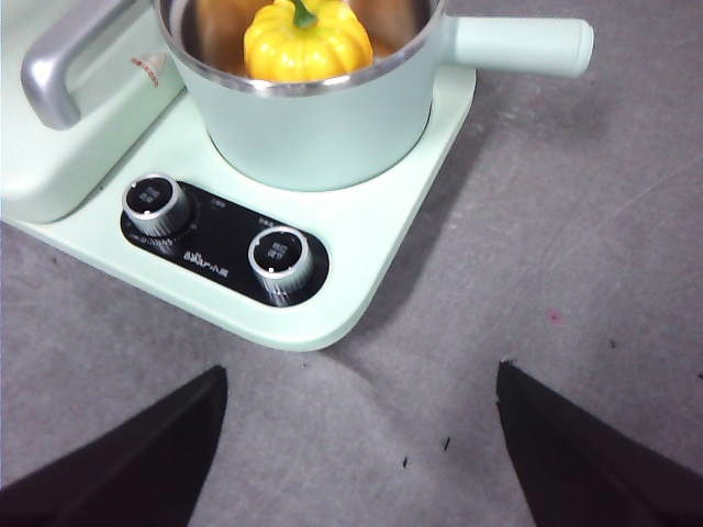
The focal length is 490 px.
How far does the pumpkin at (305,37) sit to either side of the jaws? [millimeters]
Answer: My estimate is 33 mm to the left.
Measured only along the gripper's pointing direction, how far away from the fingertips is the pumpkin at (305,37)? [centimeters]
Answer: Estimated 22.5 cm.
